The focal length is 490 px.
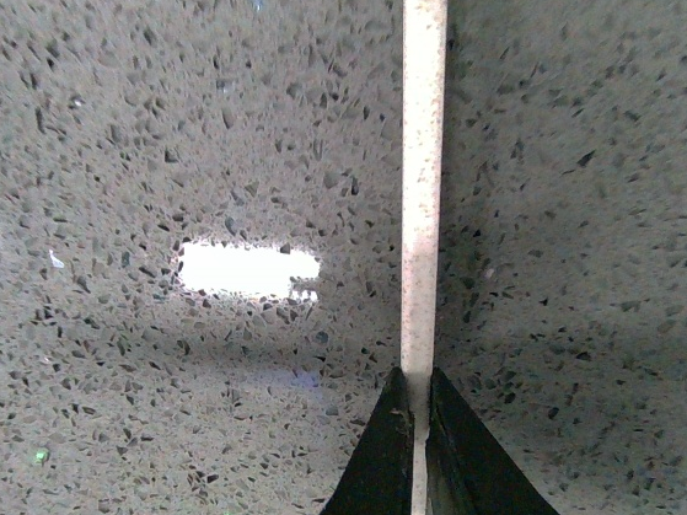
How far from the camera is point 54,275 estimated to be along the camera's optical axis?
110 mm

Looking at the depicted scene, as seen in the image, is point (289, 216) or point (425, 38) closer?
point (425, 38)

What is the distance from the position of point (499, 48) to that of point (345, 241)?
0.046 meters

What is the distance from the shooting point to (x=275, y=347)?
0.358 ft

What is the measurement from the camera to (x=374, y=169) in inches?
3.82

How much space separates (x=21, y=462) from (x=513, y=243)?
13.0 cm

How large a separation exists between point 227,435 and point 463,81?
94 mm

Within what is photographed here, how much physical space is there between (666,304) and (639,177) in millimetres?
28

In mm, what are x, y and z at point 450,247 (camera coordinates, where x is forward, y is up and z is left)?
(100, 2, -22)

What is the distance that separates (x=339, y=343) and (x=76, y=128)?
0.230ft

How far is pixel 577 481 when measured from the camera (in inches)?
4.36

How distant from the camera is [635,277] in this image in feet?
0.319

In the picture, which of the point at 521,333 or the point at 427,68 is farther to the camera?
the point at 521,333

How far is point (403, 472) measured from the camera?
0.071 metres

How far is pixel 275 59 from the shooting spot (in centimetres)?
9.4

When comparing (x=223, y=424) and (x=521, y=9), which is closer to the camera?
(x=521, y=9)

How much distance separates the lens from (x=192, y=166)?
3.97 inches

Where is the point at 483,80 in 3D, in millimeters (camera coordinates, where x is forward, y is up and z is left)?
(91, 33, -26)

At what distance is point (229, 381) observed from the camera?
4.43 inches

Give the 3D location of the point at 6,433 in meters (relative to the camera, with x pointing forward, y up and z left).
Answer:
(0.122, -0.044, 0.083)

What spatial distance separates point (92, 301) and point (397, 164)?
0.074m
